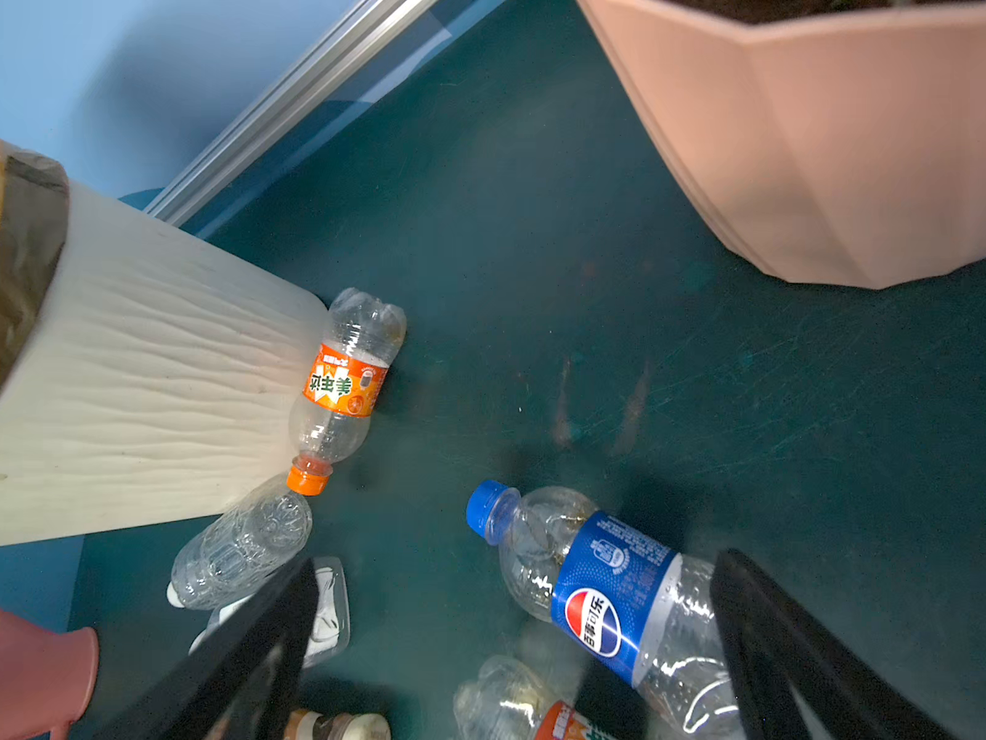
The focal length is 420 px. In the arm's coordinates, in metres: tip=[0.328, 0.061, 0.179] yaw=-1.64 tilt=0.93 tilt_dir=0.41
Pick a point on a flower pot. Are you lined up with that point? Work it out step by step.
Flower pot: at (868, 142)
Where the gripper would land if lowered straight down: (636, 528)
Offset right in the image ~ 0.086 m
Offset up in the image ~ 0.083 m
Image right, in the arm's axes = (cos(yaw), sin(yaw)) = (cos(-1.64), sin(-1.64)) = (-0.069, -0.998)
Image up, in the arm's axes = (-sin(yaw), cos(yaw)) = (0.998, -0.069)
Move = offset right * image right + offset up * image up = 0.086 * (-0.069, -0.998) + 0.083 * (0.998, -0.069) = (0.077, -0.092) m
Goal = tip + move = (0.328, 0.061) + (0.077, -0.092) = (0.405, -0.031) m
Length of the move = sqrt(0.077**2 + (-0.092)**2) = 0.120 m
Lined up (within 0.02 m)? 0.120 >= 0.02, so no
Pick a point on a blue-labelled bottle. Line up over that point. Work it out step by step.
Blue-labelled bottle: at (593, 576)
Where the gripper would land if lowered straight down: (636, 528)
Offset right in the image ~ -0.017 m
Offset up in the image ~ -0.018 m
Image right, in the arm's axes = (cos(yaw), sin(yaw)) = (cos(-1.64), sin(-1.64)) = (-0.069, -0.998)
Image up, in the arm's axes = (-sin(yaw), cos(yaw)) = (0.998, -0.069)
Move = offset right * image right + offset up * image up = -0.017 * (-0.069, -0.998) + (-0.018) * (0.998, -0.069) = (-0.017, 0.018) m
Goal = tip + move = (0.328, 0.061) + (-0.017, 0.018) = (0.311, 0.079) m
Length of the move = sqrt((-0.017)**2 + 0.018**2) = 0.025 m
Lined up to begin with (within 0.02 m)? 0.025 >= 0.02, so no
